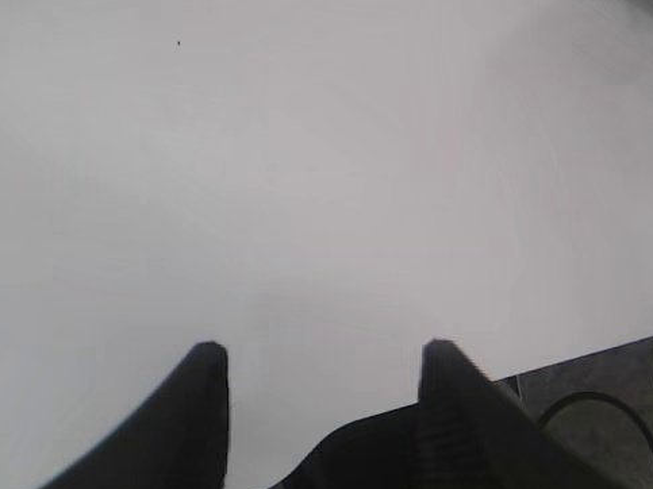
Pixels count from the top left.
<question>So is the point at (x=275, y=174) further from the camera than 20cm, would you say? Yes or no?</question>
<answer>Yes.</answer>
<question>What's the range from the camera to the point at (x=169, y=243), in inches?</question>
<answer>14.0in.</answer>
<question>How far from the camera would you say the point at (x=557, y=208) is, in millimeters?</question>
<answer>407mm.</answer>
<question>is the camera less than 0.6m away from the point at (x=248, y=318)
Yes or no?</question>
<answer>Yes.</answer>
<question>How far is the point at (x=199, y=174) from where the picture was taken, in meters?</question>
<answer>0.355m.</answer>
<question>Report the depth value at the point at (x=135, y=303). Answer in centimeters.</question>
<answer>35.4cm.</answer>
